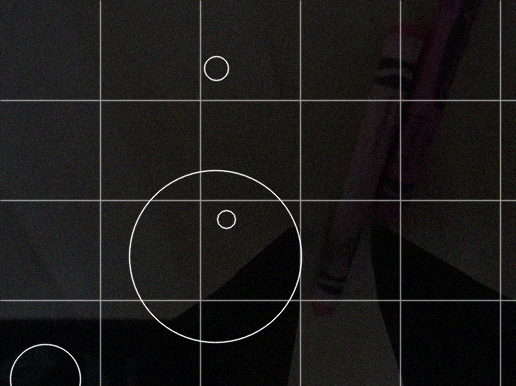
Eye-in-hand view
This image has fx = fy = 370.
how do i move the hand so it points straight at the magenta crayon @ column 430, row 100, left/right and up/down Right by 20 mm and up by 43 mm.
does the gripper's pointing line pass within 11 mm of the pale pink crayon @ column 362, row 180 No.
